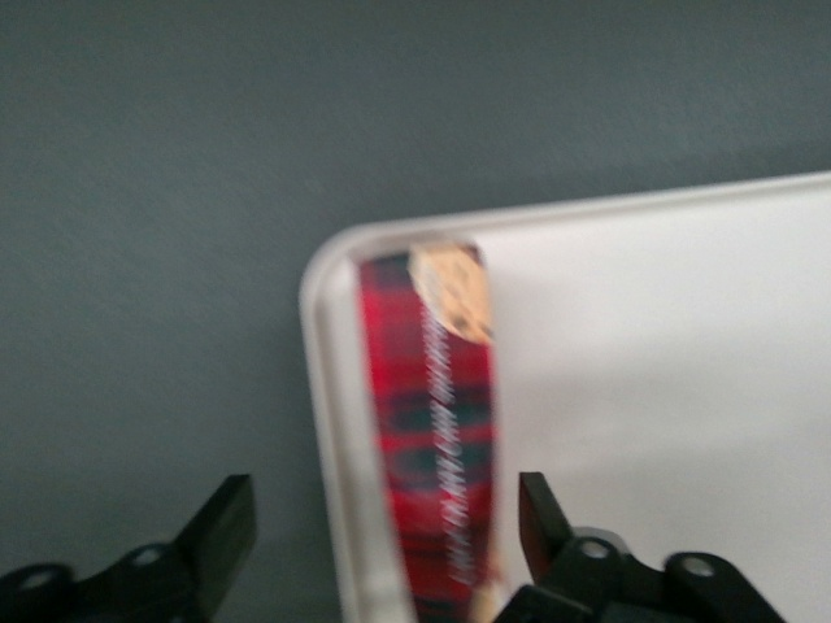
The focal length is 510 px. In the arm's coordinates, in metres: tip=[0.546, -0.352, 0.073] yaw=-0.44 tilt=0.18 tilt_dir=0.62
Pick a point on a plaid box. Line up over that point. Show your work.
Plaid box: at (429, 415)
Going straight down, the gripper lands at: (381, 479)
Gap right in the image ≈ 0.014 m
Gap up in the image ≈ 0.023 m
Image right, in the arm's axes = (cos(yaw), sin(yaw)) = (cos(-0.44), sin(-0.44)) = (0.905, -0.426)
Image up, in the arm's axes = (-sin(yaw), cos(yaw)) = (0.426, 0.905)
Move = gap right · image right + gap up · image up = 0.014 · (0.905, -0.426) + 0.023 · (0.426, 0.905) = (0.022, 0.015) m
Goal = tip + move = (0.546, -0.352) + (0.022, 0.015) = (0.568, -0.337) m
Length of the move = √(0.022² + 0.015²) = 0.027 m
Lined up already (within 0.02 m)? 0.027 ≥ 0.02, so no
